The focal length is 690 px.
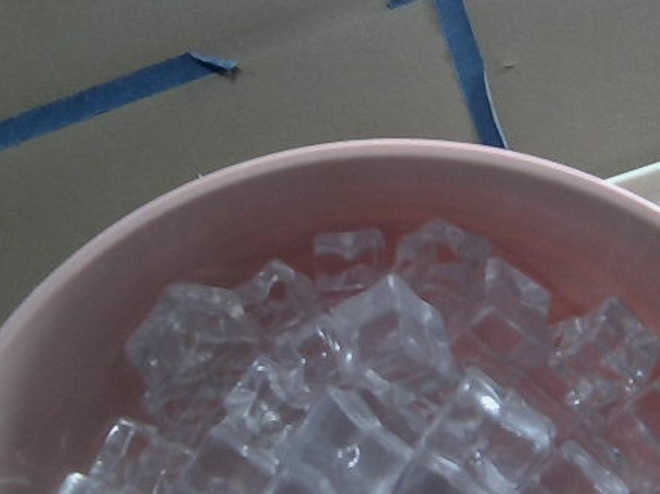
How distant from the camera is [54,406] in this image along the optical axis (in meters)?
0.164

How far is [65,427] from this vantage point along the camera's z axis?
172 mm

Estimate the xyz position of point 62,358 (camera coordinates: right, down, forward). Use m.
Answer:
(-0.060, 0.025, 0.157)

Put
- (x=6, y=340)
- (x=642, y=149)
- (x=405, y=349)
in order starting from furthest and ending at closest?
(x=642, y=149), (x=405, y=349), (x=6, y=340)

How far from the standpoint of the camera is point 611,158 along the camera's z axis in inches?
9.09

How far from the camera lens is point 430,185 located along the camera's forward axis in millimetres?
147

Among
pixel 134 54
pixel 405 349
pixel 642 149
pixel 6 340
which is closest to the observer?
pixel 6 340

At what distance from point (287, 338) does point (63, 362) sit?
0.175ft

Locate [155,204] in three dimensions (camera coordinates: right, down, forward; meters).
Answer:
(-0.034, -0.008, 0.138)

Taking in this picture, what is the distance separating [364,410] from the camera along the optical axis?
0.170 metres

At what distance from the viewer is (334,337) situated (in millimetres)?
174

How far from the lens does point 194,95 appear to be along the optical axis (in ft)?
0.811

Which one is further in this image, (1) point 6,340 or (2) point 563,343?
(2) point 563,343

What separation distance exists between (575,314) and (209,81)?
0.482 ft

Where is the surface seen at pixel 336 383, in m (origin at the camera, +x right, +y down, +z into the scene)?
(0.002, 0.034, 0.172)

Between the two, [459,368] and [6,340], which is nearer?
[6,340]

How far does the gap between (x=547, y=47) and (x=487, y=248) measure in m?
0.099

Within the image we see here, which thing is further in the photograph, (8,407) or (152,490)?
(152,490)

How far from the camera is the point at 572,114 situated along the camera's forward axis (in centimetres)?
23.3

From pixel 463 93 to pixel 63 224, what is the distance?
147mm

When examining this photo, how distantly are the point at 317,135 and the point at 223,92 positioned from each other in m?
0.037

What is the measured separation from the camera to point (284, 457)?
0.172 metres

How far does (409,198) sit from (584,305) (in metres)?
0.057
